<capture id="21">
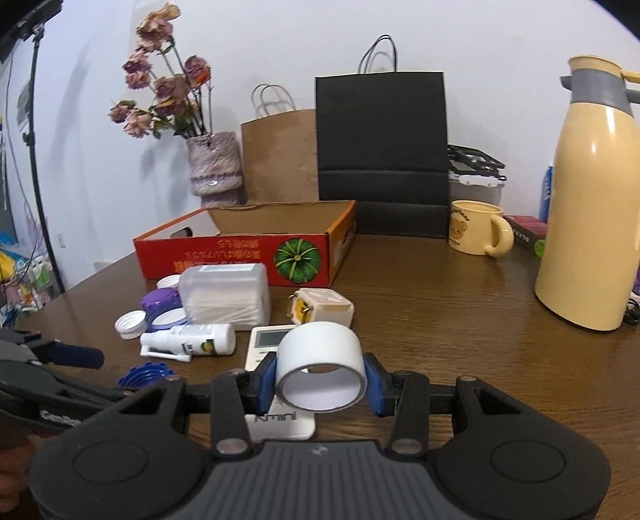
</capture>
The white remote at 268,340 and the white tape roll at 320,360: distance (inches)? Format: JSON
{"result_in": 5.9}
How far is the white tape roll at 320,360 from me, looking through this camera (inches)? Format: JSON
{"result_in": 4.5}
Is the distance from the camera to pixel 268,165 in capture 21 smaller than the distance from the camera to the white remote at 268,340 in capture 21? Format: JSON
{"result": false}
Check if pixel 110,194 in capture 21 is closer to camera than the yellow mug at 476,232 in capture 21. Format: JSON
{"result": false}
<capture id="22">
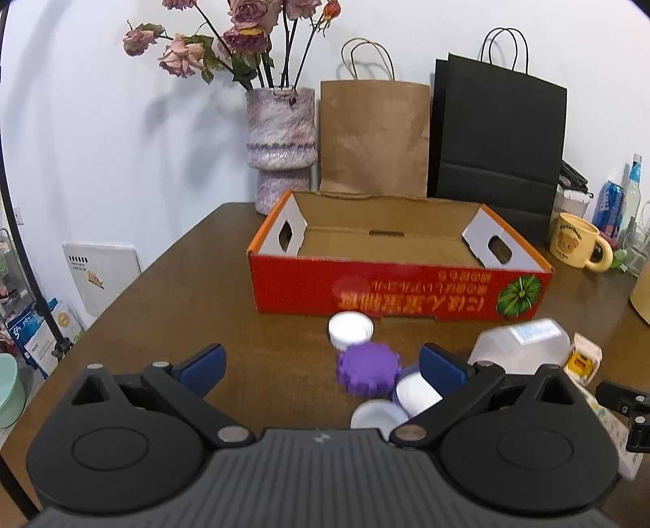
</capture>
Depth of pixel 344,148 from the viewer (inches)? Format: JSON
{"result_in": 21.1}
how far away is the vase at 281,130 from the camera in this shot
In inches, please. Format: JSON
{"result_in": 18.4}
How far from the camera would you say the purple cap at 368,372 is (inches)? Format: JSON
{"result_in": 9.0}
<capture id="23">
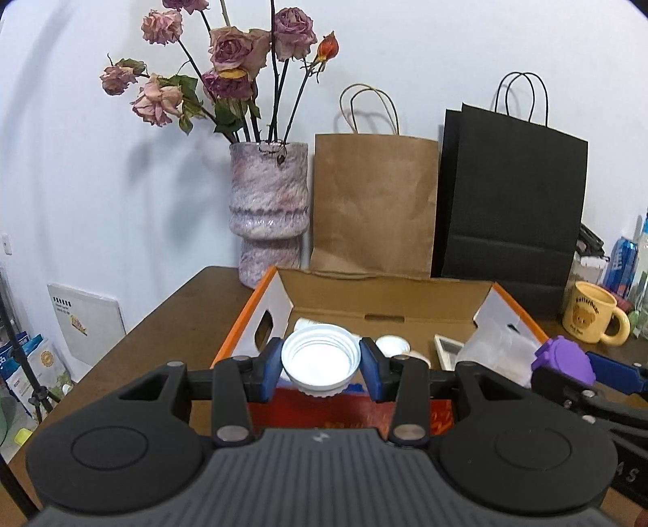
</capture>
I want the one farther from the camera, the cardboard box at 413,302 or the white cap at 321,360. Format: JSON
{"result": "cardboard box"}
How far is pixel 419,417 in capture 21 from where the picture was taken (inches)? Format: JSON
{"result_in": 2.7}
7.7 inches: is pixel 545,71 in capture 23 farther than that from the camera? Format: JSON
{"result": true}
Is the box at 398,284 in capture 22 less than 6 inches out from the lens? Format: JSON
{"result": false}
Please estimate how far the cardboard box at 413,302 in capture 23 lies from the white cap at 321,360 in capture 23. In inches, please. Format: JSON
{"result_in": 12.2}
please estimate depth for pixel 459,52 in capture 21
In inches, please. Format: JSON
{"result_in": 17.4}
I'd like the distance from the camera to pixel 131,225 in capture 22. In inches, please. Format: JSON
{"result_in": 29.7}
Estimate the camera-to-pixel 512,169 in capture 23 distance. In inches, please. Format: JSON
{"result_in": 14.8}
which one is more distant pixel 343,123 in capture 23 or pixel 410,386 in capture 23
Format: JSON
{"result": "pixel 343,123 in capture 23"}
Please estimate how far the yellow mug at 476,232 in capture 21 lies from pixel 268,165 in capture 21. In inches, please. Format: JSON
{"result_in": 18.4}
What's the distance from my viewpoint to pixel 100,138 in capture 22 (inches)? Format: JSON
{"result_in": 24.5}
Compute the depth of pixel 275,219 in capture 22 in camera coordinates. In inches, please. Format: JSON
{"result_in": 14.7}
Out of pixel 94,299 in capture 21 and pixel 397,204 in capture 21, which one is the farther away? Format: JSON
{"result": "pixel 397,204 in capture 21"}
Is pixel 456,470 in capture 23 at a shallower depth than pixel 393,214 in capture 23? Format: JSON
{"result": true}
